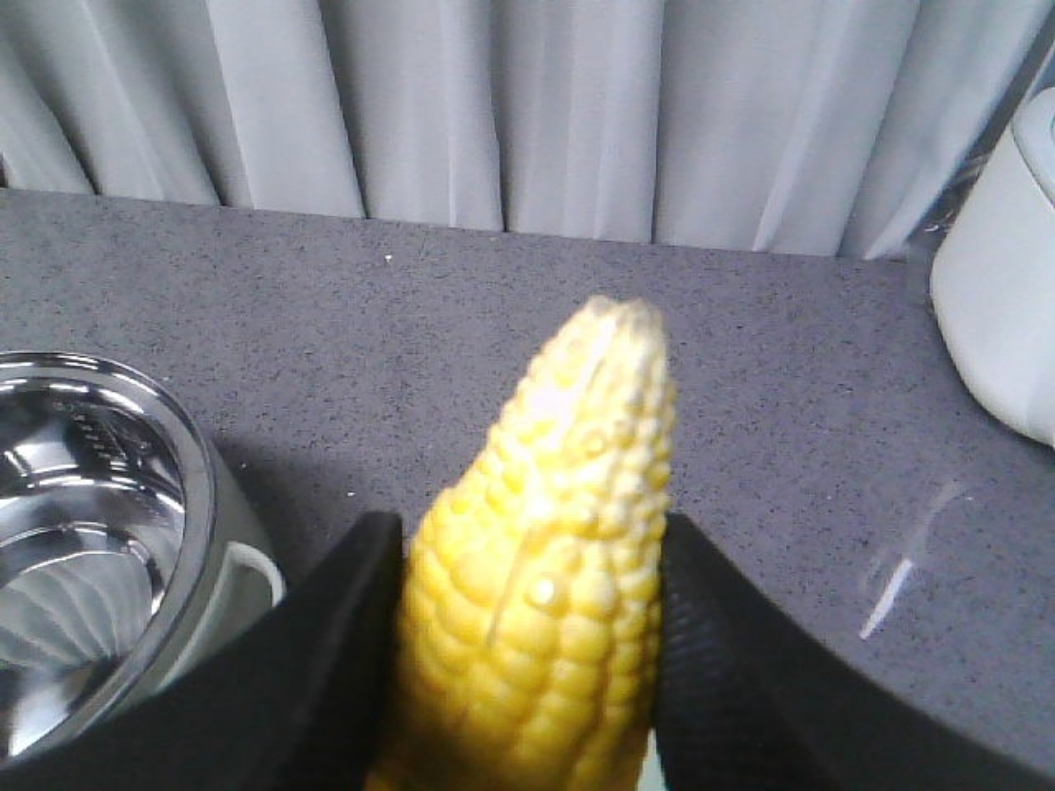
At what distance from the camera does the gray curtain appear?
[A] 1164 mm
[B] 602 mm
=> [B] 602 mm
